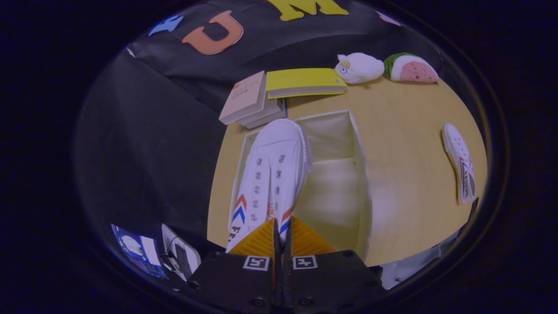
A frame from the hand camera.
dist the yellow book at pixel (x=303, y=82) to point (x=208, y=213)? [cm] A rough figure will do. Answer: 62
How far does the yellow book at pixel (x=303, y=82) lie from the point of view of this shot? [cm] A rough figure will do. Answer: 38
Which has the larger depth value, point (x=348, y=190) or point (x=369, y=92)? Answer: point (x=369, y=92)
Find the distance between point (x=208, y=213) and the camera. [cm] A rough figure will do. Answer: 44
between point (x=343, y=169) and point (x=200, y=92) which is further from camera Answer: point (x=200, y=92)
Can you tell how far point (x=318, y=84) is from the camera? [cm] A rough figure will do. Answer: 37
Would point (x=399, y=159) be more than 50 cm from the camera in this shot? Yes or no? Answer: no
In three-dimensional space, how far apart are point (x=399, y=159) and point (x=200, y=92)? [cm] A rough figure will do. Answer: 101
